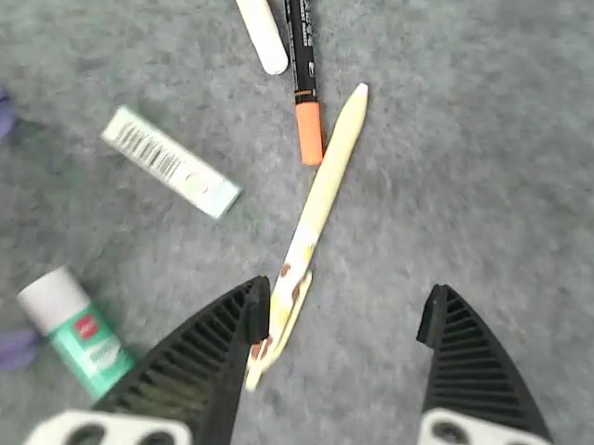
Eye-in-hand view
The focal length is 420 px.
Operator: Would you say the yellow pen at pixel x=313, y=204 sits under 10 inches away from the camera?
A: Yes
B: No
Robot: A
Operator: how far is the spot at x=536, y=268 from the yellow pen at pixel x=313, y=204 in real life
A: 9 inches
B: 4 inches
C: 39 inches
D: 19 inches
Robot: B
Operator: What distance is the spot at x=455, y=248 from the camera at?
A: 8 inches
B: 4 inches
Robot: A
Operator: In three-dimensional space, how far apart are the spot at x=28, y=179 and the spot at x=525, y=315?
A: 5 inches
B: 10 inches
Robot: B
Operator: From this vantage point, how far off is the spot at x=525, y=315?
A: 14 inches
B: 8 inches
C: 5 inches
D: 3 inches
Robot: B
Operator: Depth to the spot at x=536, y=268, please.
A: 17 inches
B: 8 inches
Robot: B
